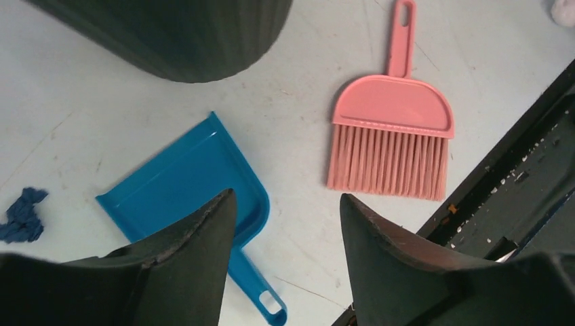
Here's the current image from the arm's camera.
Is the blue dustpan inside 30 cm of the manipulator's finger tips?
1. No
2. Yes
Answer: 2.
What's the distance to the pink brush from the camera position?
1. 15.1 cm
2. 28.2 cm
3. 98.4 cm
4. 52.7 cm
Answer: 2.
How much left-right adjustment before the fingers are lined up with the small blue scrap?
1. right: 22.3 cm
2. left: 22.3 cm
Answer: 2.
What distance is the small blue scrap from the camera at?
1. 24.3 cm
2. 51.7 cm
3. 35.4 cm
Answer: 1.
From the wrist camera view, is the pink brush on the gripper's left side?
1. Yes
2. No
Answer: 2.
